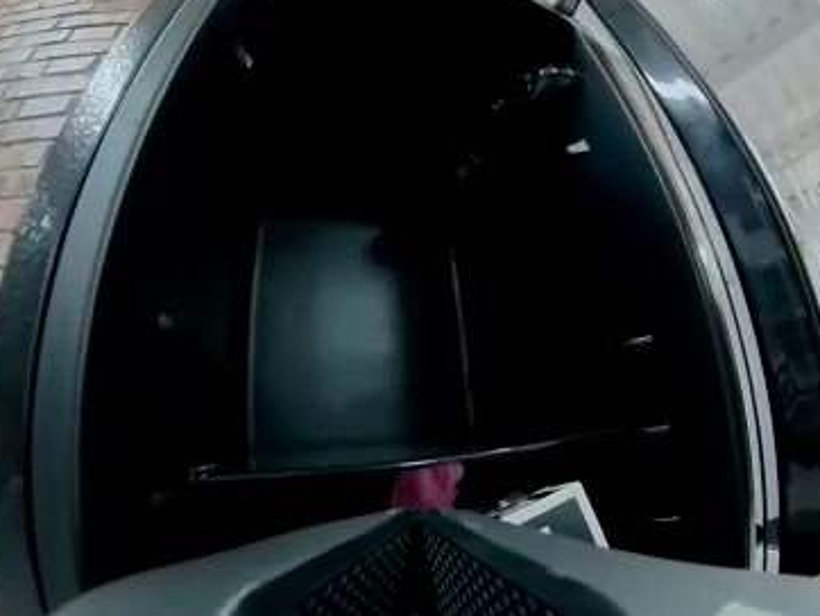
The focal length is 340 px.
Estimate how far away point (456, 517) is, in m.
0.098
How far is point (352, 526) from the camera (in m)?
0.088
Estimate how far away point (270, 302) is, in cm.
39.4
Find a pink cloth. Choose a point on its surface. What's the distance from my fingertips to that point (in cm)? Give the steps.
Where the fingertips would meet: pixel (442, 502), depth ≈ 11.0 cm
Pink cloth: pixel (431, 488), depth ≈ 31.7 cm
Ahead = object depth - fingertip depth = 31.7 - 11.0 = 20.7 cm
Right of the fingertips ≈ 0.4 cm
Down from the fingertips ≈ 8.5 cm
Straight-line distance = √(ahead² + right² + down²) = √(20.7² + 0.4² + 8.5²) = 22.4 cm
